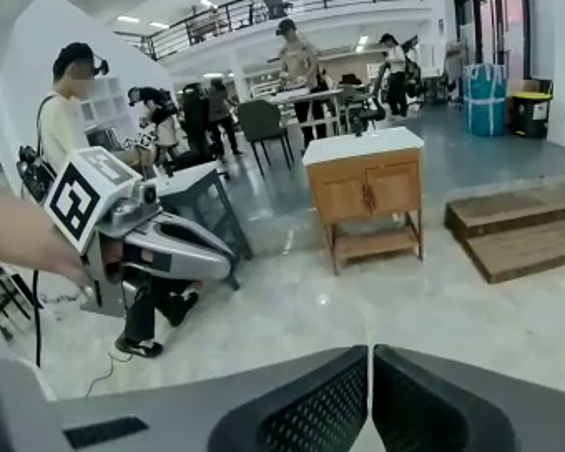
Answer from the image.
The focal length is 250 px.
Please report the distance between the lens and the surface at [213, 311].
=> Close to 1691 millimetres.
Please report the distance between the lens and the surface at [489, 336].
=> Close to 824 millimetres.
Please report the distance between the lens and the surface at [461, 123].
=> Close to 2948 millimetres.
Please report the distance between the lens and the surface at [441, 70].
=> Close to 4502 millimetres.
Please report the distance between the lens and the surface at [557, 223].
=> Close to 1014 millimetres.
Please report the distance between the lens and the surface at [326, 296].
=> Close to 1455 millimetres.
